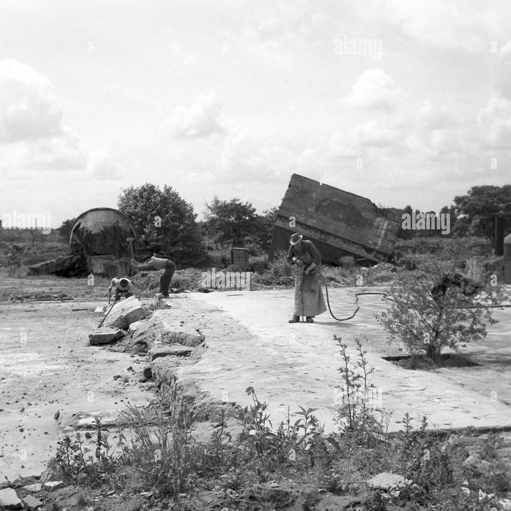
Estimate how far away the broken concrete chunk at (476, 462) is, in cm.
292.5
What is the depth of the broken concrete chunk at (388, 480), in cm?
306.6
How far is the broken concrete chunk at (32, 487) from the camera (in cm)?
337.1
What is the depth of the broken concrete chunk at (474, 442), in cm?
338.9
